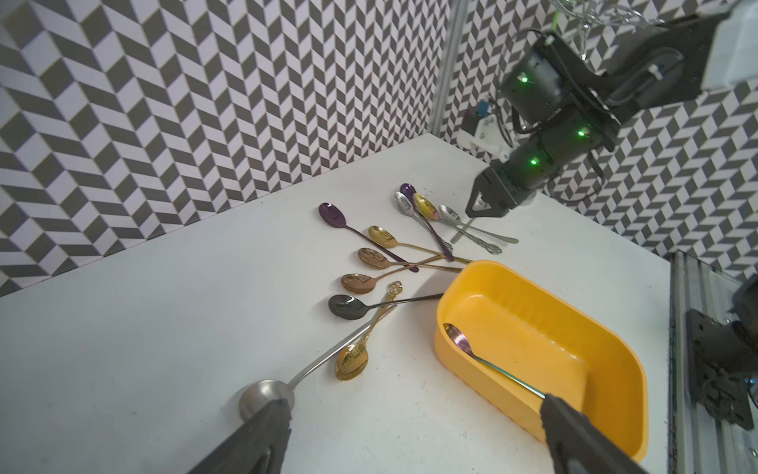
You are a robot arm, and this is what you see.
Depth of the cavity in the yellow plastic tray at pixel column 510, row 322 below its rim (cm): 6.1
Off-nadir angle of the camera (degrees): 49
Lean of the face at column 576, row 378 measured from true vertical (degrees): 86
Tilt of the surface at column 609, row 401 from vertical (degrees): 13
